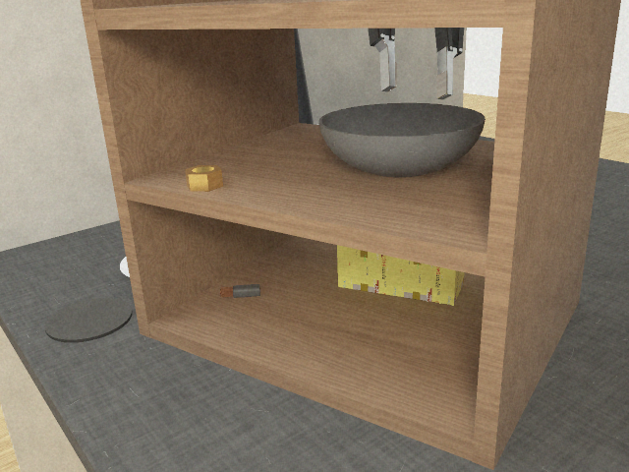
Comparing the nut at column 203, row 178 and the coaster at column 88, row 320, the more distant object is the coaster.
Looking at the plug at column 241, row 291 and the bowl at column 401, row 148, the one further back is the plug.
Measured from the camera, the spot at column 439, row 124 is 0.65 metres away.
